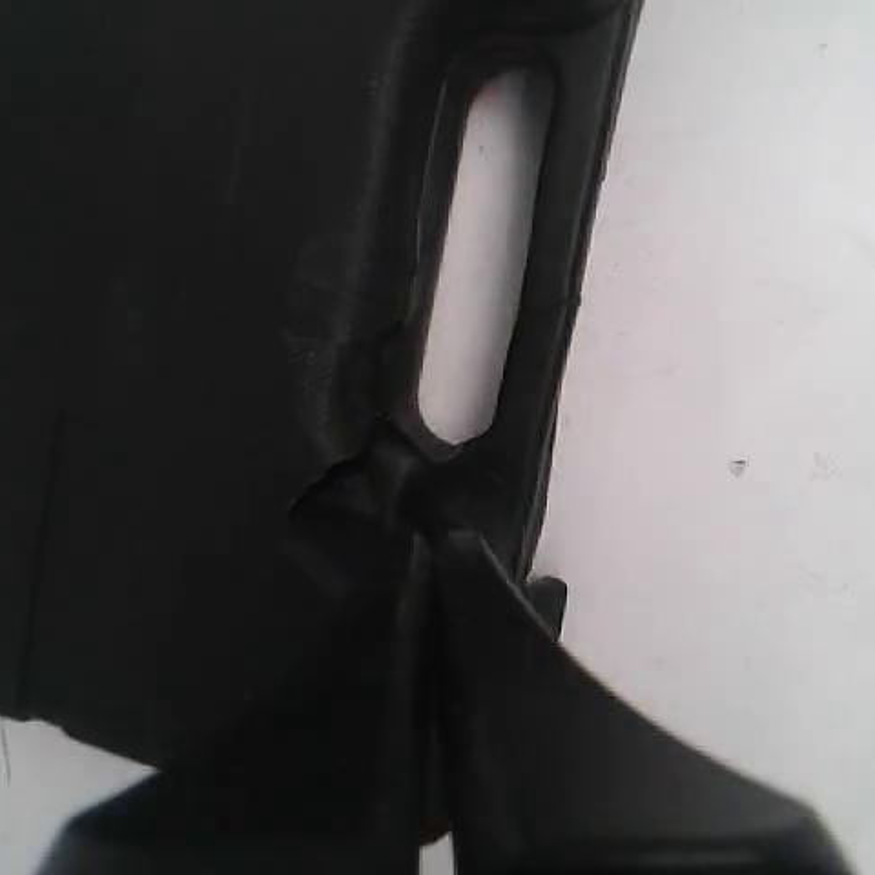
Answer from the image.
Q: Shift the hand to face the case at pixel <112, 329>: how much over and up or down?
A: 0.072 metres left; 0.015 metres up
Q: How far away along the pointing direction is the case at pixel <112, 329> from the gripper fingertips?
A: about 0.105 metres
